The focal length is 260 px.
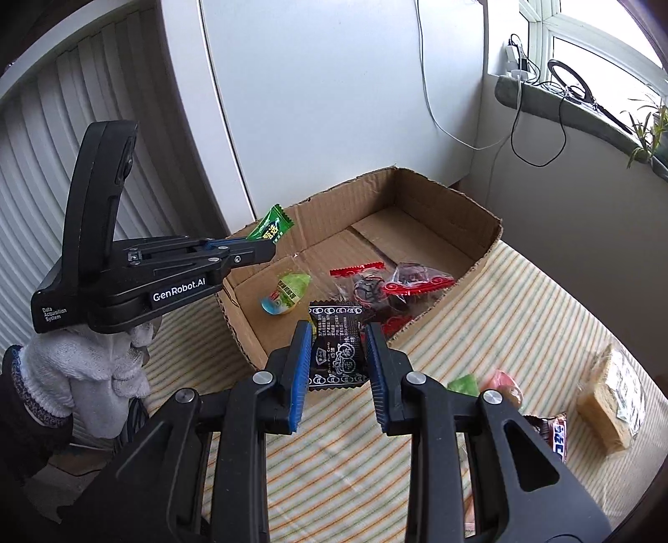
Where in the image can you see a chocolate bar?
(553,435)

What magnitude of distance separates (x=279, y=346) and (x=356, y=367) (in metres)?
0.13

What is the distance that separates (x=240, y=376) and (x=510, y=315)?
27.0cm

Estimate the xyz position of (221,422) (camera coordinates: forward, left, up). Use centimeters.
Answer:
(6.1, 3.5, -4.8)

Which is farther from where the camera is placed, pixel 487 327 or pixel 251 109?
pixel 251 109

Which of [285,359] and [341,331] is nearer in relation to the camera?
[285,359]

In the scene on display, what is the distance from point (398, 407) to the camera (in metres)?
0.07

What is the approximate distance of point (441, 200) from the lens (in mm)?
282

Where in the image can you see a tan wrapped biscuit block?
(608, 401)

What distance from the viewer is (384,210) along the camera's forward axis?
1.115ft

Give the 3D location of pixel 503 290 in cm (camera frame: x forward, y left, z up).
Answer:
(23.9, -18.4, -2.9)

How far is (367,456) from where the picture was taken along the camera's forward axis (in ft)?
0.49

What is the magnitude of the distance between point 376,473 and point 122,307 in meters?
0.19

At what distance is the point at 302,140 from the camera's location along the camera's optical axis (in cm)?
30.8

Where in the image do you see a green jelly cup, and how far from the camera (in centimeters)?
(287, 293), 23.0 centimeters

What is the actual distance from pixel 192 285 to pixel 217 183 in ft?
0.63

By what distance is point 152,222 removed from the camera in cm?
35.0

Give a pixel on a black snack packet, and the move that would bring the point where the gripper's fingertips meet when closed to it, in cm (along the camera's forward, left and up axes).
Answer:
(337, 349), offset (-2.2, 0.0, 0.0)

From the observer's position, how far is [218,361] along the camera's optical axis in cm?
21.4

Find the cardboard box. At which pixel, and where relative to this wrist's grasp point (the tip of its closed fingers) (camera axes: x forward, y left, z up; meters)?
(439,201), offset (0.156, -0.123, 0.112)

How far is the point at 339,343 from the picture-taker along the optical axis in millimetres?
109

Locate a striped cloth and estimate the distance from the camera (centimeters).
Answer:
(501,326), 21.2 centimeters

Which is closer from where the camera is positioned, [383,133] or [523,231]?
[383,133]
